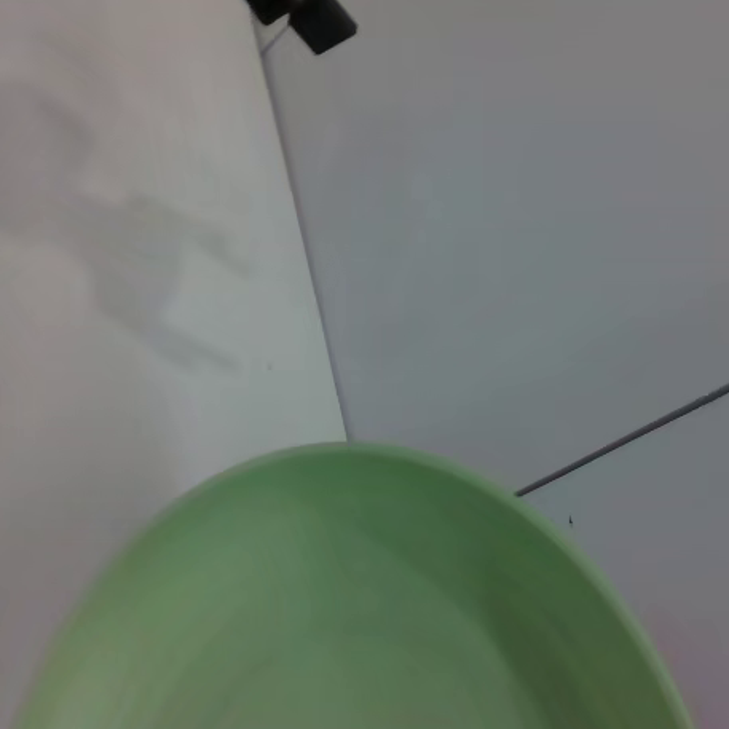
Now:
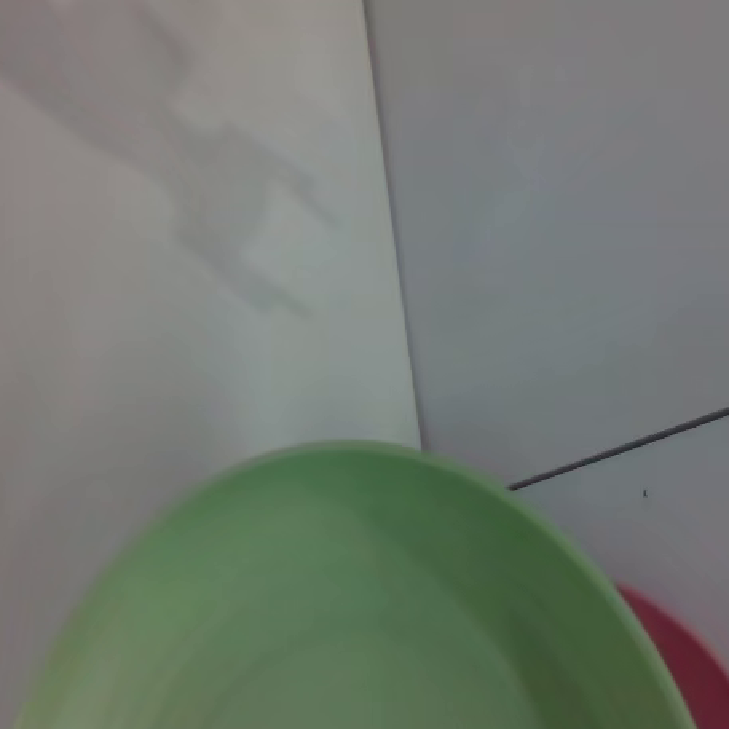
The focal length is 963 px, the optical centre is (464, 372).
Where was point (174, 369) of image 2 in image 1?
[100, 438]
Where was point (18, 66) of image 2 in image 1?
out of view
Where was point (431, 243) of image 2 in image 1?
[349, 285]
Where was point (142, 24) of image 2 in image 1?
[39, 108]
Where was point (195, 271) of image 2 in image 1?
[113, 341]
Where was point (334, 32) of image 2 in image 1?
[235, 93]
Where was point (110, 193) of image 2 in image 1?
[21, 275]
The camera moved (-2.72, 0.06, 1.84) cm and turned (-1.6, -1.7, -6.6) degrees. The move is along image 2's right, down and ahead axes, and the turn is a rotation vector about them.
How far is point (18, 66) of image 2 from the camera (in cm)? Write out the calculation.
In image 1: out of view, so can't triangulate
Depth by eye ~ 45.0 cm
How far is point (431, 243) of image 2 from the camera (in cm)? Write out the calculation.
In image 1: (349, 285)
Lens distortion: small
Without the rotation = (349, 285) rotated by (1.6, 1.7, 6.6) degrees = (390, 247)
Shift in x = 390 - 431 = -41 px
Pixels from centre = 390 - 464 = -74 px
Depth = (focal length * move right - pixels from centre * move ahead) / shift = (963 * (-2.72) - (-74) * 1.84) / (-41) = (-2619.36 - (-136.16)) / (-41) = -2483.2 / (-41) = 60.6 cm
